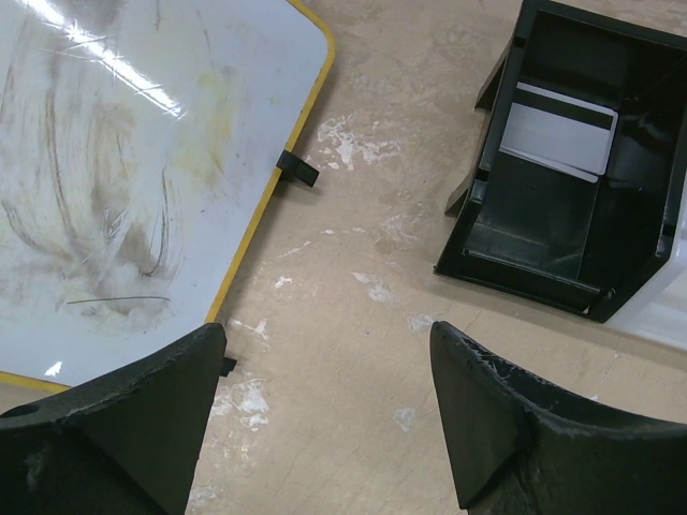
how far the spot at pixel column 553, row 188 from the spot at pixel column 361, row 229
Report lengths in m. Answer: Approx. 0.151 m
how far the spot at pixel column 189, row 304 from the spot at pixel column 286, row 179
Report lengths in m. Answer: Approx. 0.117 m
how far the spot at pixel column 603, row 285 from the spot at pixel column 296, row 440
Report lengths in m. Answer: Approx. 0.237 m
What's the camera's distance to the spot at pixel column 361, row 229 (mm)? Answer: Approx. 321 mm
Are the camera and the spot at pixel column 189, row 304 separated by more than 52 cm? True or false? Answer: False
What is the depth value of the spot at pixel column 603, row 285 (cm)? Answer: Approx. 27.4 cm
